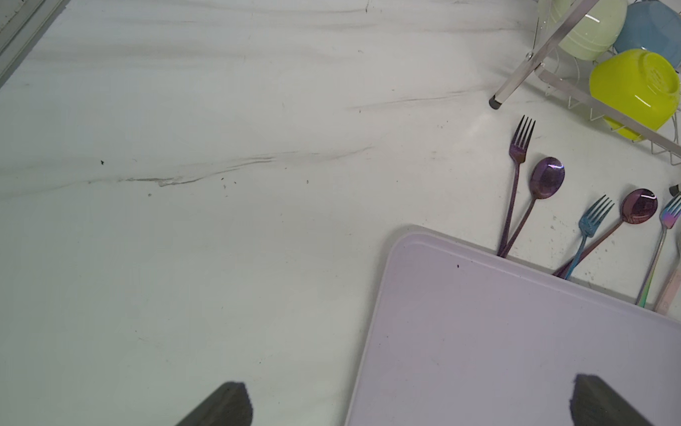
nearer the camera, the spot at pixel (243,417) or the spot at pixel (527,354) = The spot at pixel (243,417)
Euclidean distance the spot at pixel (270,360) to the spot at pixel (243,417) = 19.3 centimeters
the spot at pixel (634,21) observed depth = 39.2 centimeters
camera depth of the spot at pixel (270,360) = 28.6 centimeters
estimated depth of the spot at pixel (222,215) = 31.2 centimeters
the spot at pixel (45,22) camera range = 34.0 centimeters
